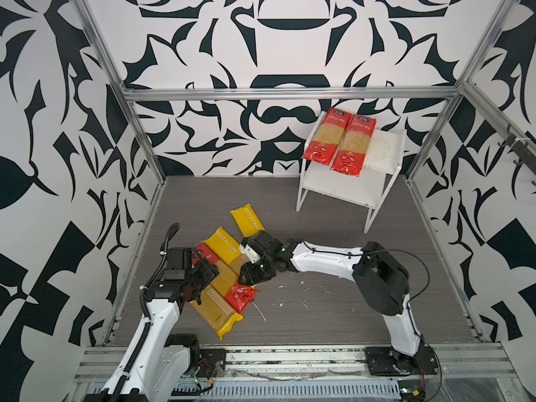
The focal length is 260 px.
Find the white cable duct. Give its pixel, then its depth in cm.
(279, 389), 71.9 cm
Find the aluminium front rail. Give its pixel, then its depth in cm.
(475, 360), 76.9 cm
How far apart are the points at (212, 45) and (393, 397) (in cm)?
116.3
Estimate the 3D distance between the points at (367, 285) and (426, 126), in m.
0.87
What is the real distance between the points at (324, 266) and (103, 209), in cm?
74.8
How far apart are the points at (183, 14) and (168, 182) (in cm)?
70.7
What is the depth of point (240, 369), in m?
0.74
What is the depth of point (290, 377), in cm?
73.5
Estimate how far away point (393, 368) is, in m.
0.74
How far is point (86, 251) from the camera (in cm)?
79.4
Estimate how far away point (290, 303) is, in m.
0.87
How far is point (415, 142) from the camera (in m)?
1.16
